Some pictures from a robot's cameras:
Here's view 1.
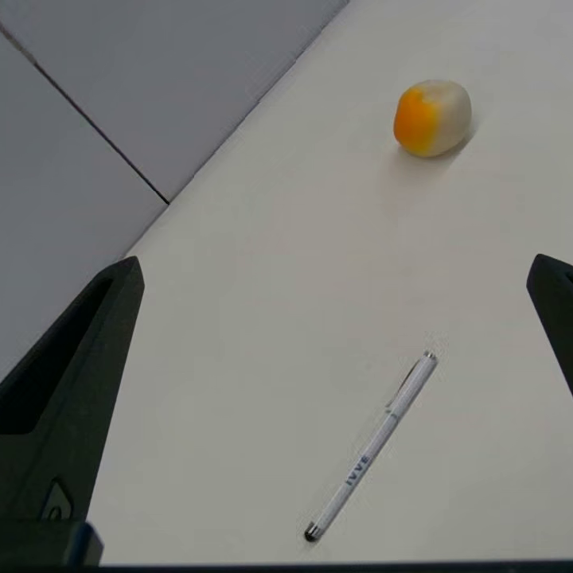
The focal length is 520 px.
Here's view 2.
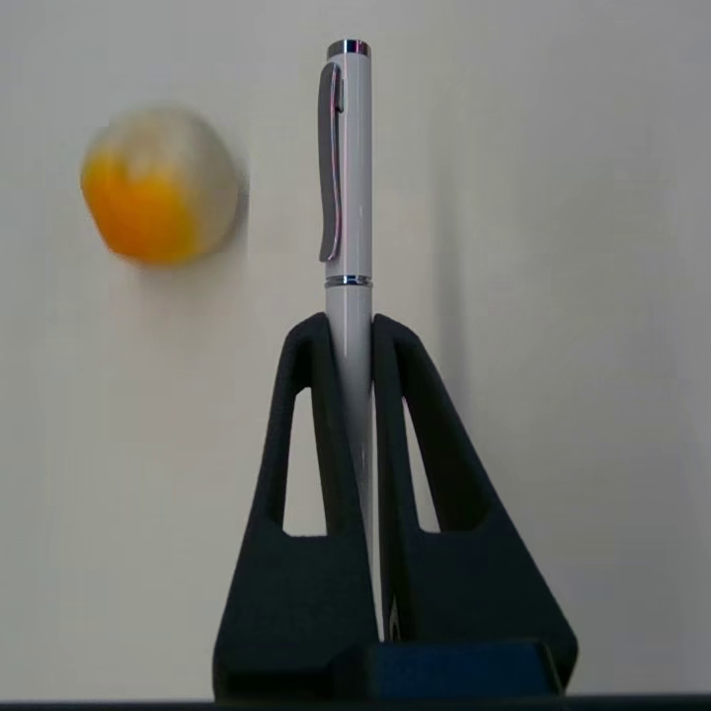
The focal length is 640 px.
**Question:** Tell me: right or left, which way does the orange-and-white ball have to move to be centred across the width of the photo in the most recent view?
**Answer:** Right.

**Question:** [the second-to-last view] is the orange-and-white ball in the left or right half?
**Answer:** Right.

